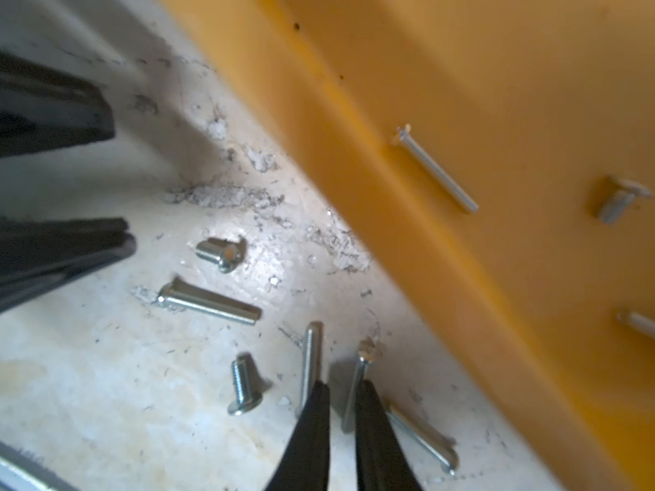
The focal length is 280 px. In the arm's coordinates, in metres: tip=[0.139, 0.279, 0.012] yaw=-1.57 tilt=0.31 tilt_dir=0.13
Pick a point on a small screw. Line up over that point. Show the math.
Small screw: pixel (217, 251)
Going straight down, the gripper lands at: (329, 388)
Error right in the picture ≈ -0.036 m
Error up in the picture ≈ 0.048 m
Picture right, in the arm's axes = (cos(yaw), sin(yaw)) = (cos(-1.57), sin(-1.57)) = (0.001, -1.000)
Picture up, in the arm's axes = (-sin(yaw), cos(yaw)) = (1.000, 0.001)
Move = error right × picture right + error up × picture up = -0.036 × (0.001, -1.000) + 0.048 × (1.000, 0.001) = (0.048, 0.036) m
Target = tip + move = (0.139, 0.279) + (0.048, 0.036) = (0.187, 0.315) m
Length of the move = √(0.048² + 0.036²) = 0.060 m
Lined up to begin with (within 0.02 m)? 0.060 ≥ 0.02, so no
